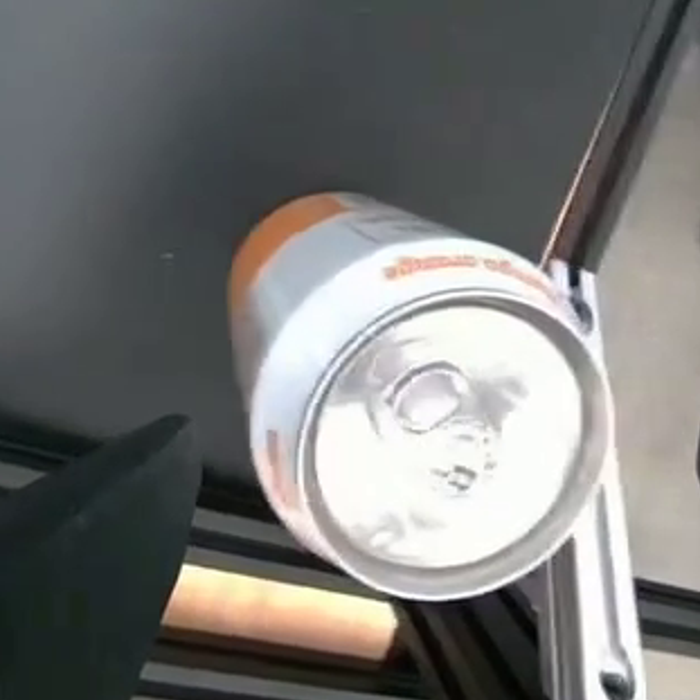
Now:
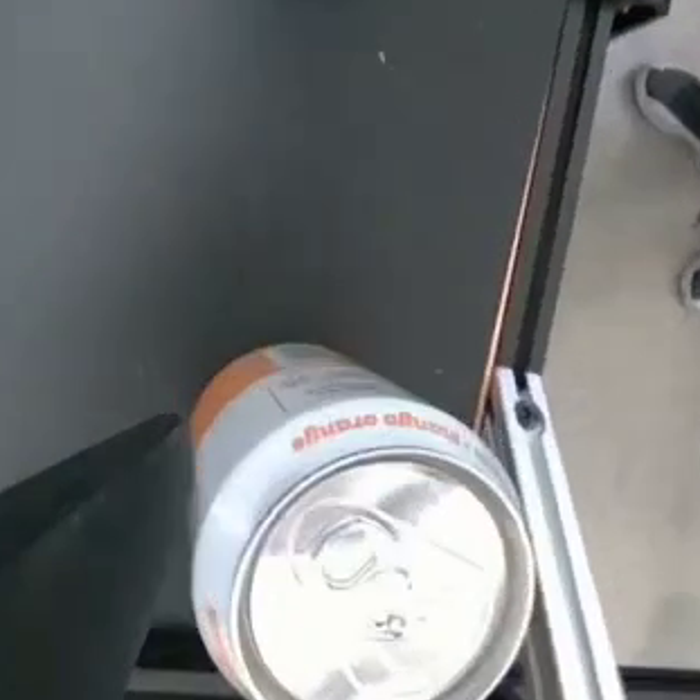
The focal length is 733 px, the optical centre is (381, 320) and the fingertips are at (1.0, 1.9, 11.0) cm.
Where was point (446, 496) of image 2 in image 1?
[533, 353]
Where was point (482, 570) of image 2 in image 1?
[558, 433]
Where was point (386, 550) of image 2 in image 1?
[462, 401]
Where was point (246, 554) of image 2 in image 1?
[323, 380]
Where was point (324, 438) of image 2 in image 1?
[420, 271]
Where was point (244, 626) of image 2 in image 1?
[308, 454]
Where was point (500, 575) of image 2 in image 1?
[575, 440]
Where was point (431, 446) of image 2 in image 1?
[530, 296]
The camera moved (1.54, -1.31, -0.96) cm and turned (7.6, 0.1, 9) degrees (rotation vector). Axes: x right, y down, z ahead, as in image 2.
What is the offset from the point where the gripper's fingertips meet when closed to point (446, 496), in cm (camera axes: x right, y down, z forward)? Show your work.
Same point in image 1: (533, 353)
Lens distortion: small
Without the rotation = (533, 353) rotated by (-7.6, -0.1, -9) degrees = (545, 427)
Disparity in x = 545 − 446 = 99 px
Pixels from centre = 545 − 381 = 164 px
Depth = (focal length × move right − pixels from centre × move ahead) ÷ disparity = (733 × 1.54 − 164 × (-0.96)) ÷ 99 = (1128.82 − (-157.44)) ÷ 99 = 1286.26 ÷ 99 = 13.0 cm
Right of the camera = (x − centre x) × depth ÷ focal length = (446 − 381) × 13.0 ÷ 733 = 1.2 cm
Down from the camera = (y − centre y) × depth ÷ focal length = (496 − 320) × 13.0 ÷ 733 = 3.1 cm
Offset = (right, down, depth) − fingertips = (1.2, 3.1, 13.0) − (1.0, 1.9, 11.0) = (0.2, 1.2, 2.0) cm
Between the fingers? no
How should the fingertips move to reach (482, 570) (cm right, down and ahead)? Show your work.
Same point in image 1: (558, 433)
Lens distortion: small
Without the rotation = (558, 433) rotated by (-7.6, -0.1, -9) degrees = (585, 504)
Disparity in x = 585 − 482 = 103 px
Pixels from centre = 585 − 381 = 204 px
Depth = (focal length × move right − pixels from centre × move ahead) ÷ disparity = (733 × 1.54 − 204 × (-0.96)) ÷ 103 = (1128.82 − (-195.84)) ÷ 103 = 1324.66 ÷ 103 = 12.9 cm
Right of the camera = (x − centre x) × depth ÷ focal length = (482 − 381) × 12.9 ÷ 733 = 1.8 cm
Down from the camera = (y − centre y) × depth ÷ focal length = (570 − 320) × 12.9 ÷ 733 = 4.4 cm
Offset = (right, down, depth) − fingertips = (1.8, 4.4, 12.9) − (1.0, 1.9, 11.0) = (0.8, 2.5, 1.9) cm
Between the fingers? no
